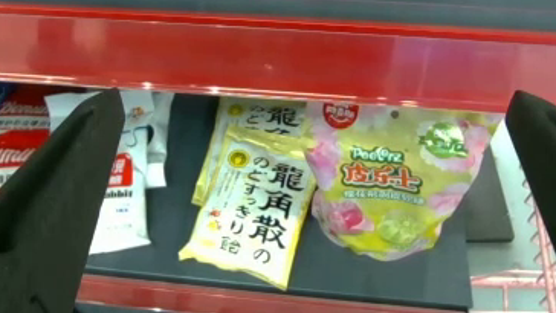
Q: Does point (x=202, y=295) lie beyond 80 cm of the camera?
(A) No
(B) Yes
A: (A)
Q: Please report the distance between the lens and point (x=42, y=112).
(A) 16 cm
(B) 71 cm
(C) 33 cm
(D) 151 cm
A: (B)
Q: Compute the depth of point (x=349, y=171) in camera coordinates.
(A) 103 cm
(B) 13 cm
(C) 52 cm
(D) 26 cm
A: (C)
Q: Estimate the real-world distance between point (x=349, y=171) and point (x=202, y=295).
(A) 41 cm
(B) 14 cm
(C) 24 cm
(D) 8 cm
A: (C)
